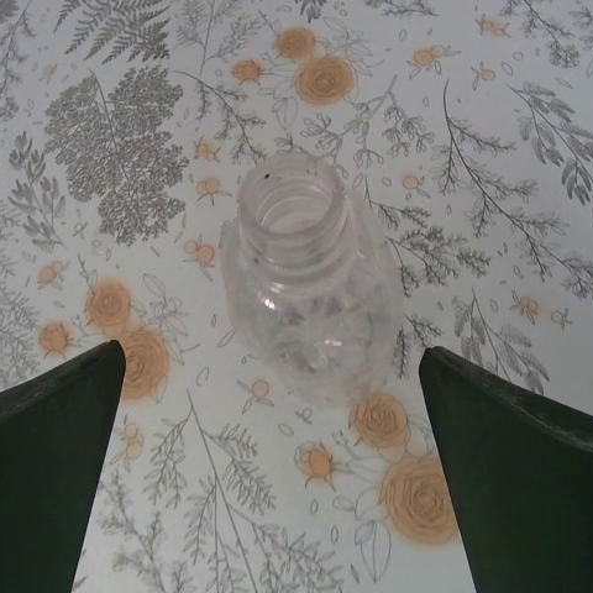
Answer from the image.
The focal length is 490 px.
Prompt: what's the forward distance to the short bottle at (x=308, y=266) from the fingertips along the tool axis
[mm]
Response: 5

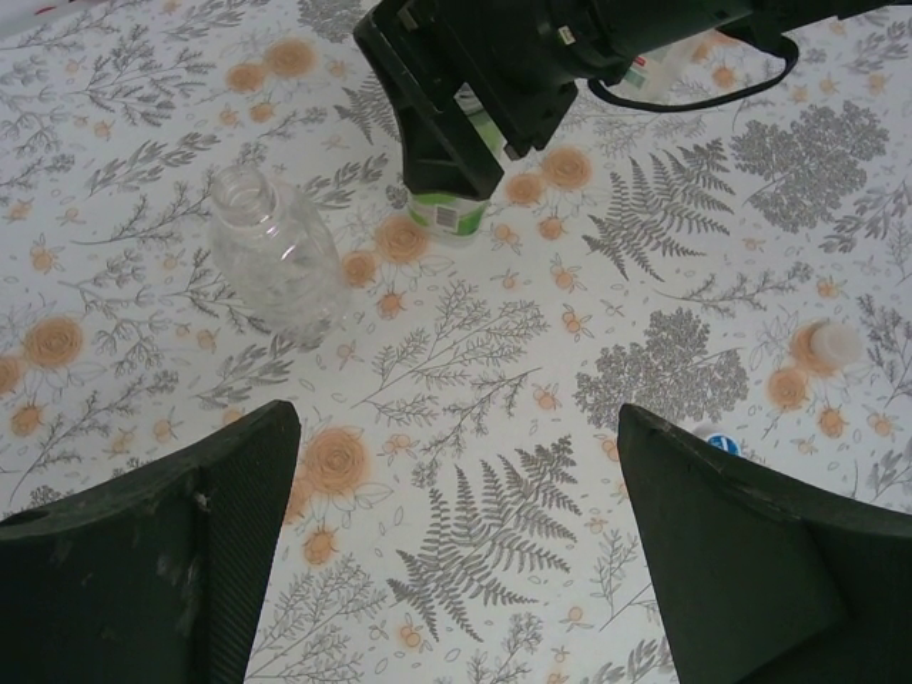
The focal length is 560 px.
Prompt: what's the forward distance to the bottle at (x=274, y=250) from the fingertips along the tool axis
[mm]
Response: 138

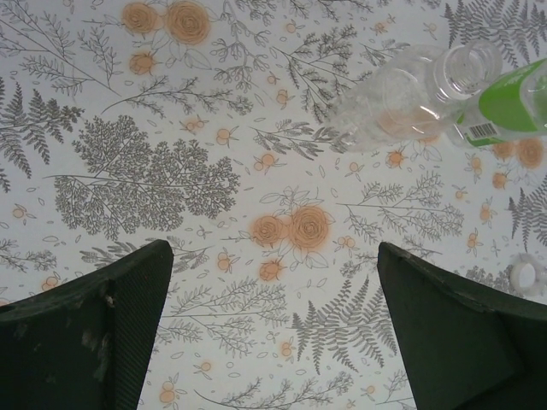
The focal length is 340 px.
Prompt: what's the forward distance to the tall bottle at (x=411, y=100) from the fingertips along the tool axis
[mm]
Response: 113

